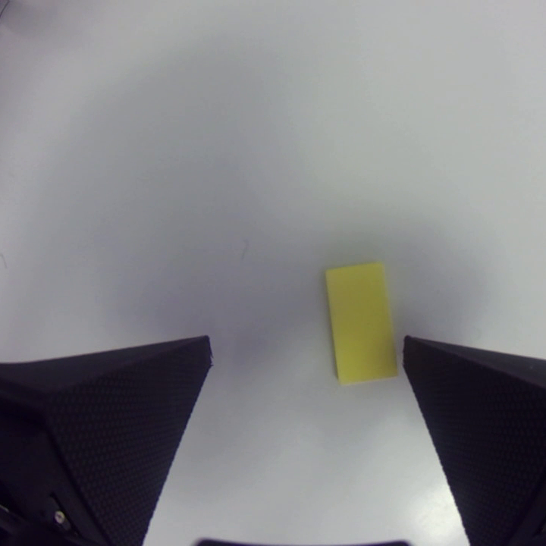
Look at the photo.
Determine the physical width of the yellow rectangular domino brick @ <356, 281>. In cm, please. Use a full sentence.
The estimated width of the yellow rectangular domino brick @ <356, 281> is 2.1cm.
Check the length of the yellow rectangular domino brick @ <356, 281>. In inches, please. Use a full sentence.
Judging from the image, the yellow rectangular domino brick @ <356, 281> is about 1.6in long.
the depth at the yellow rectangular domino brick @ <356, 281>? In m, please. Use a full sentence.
The yellow rectangular domino brick @ <356, 281> is at a depth of 0.124m.
